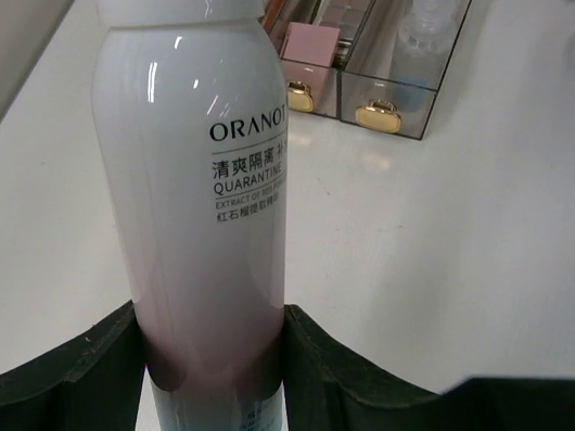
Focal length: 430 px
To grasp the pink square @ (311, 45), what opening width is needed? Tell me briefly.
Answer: Around 4.8 cm, I'd say.
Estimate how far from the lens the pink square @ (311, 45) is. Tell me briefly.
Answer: About 40.0 cm from the camera.
